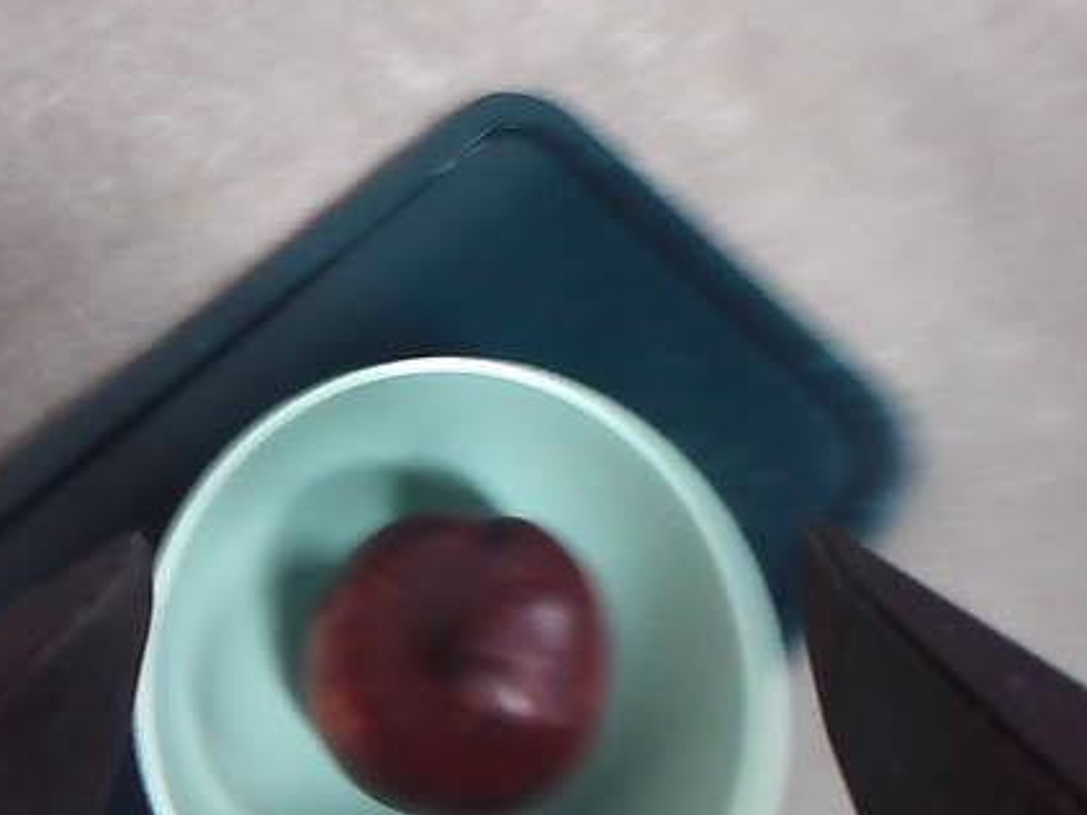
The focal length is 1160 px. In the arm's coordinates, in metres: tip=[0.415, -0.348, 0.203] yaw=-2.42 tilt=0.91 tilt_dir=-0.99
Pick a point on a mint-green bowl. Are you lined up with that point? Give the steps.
Mint-green bowl: pixel (689, 554)
Where the gripper would land if lowered straight down: (379, 757)
Offset right in the image ≈ 0.065 m
Offset up in the image ≈ 0.040 m
Image right, in the arm's axes = (cos(yaw), sin(yaw)) = (cos(-2.42), sin(-2.42)) = (-0.751, -0.661)
Image up, in the arm's axes = (-sin(yaw), cos(yaw)) = (0.661, -0.751)
Move = offset right · image right + offset up · image up = 0.065 · (-0.751, -0.661) + 0.040 · (0.661, -0.751) = (-0.022, -0.073) m
New position = tip + move = (0.415, -0.348) + (-0.022, -0.073) = (0.393, -0.421) m
Distance to move = √((-0.022)² + (-0.073)²) = 0.076 m
Lined up (within 0.02 m)? 0.076 ≥ 0.02, so no
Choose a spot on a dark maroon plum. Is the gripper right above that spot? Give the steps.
Dark maroon plum: pixel (461, 662)
Where the gripper would land if lowered straight down: (379, 757)
Offset right in the image ≈ 0.014 m
Offset up in the image ≈ 0.014 m
Image right, in the arm's axes = (cos(yaw), sin(yaw)) = (cos(-2.42), sin(-2.42)) = (-0.751, -0.661)
Image up, in the arm's axes = (-sin(yaw), cos(yaw)) = (0.661, -0.751)
Move = offset right · image right + offset up · image up = 0.014 · (-0.751, -0.661) + 0.014 · (0.661, -0.751) = (-0.001, -0.020) m
New position = tip + move = (0.415, -0.348) + (-0.001, -0.020) = (0.414, -0.368) m
Distance to move = √((-0.001)² + (-0.020)²) = 0.02002 m
Lined up (within 0.02 m)? 0.02002 ≥ 0.02, so no
